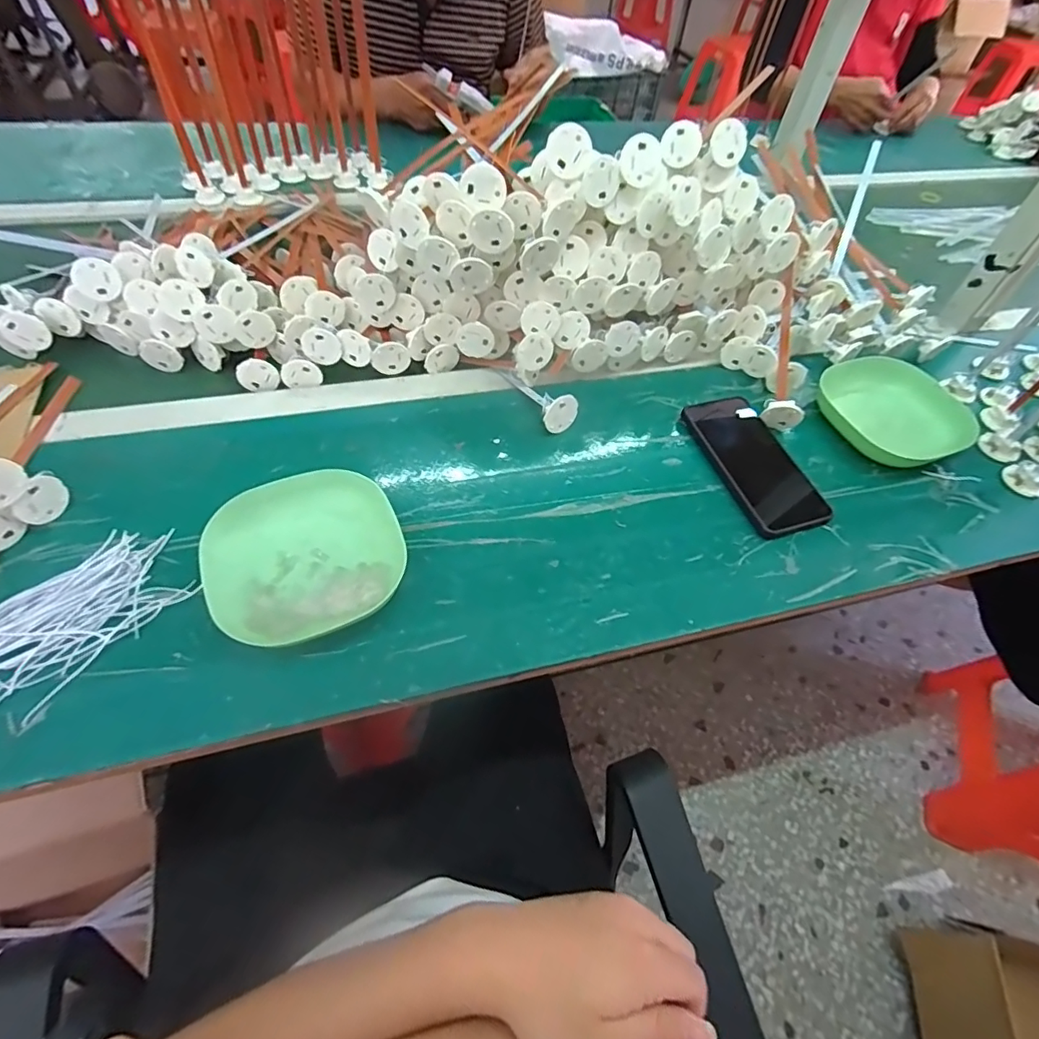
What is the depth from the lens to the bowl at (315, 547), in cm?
41.5
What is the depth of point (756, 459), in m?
0.510
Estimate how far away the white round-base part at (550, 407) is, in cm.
55.0
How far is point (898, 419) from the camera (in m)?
0.552
